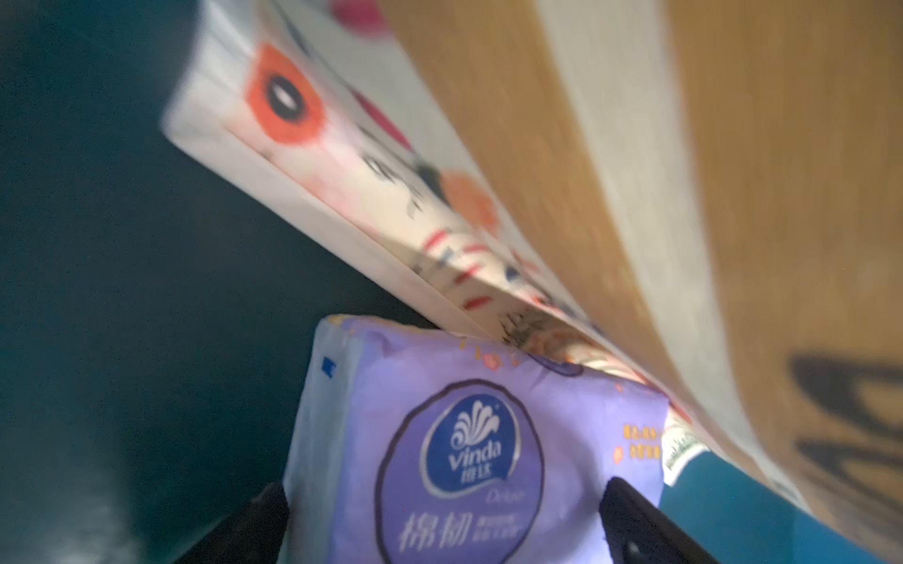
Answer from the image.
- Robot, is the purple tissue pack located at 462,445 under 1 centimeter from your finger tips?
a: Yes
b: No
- b
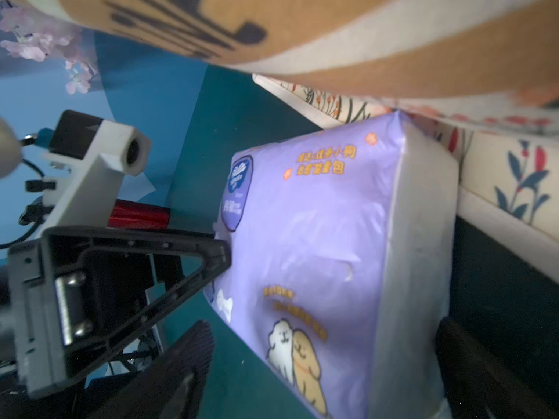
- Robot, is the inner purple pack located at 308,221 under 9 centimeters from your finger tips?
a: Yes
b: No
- a
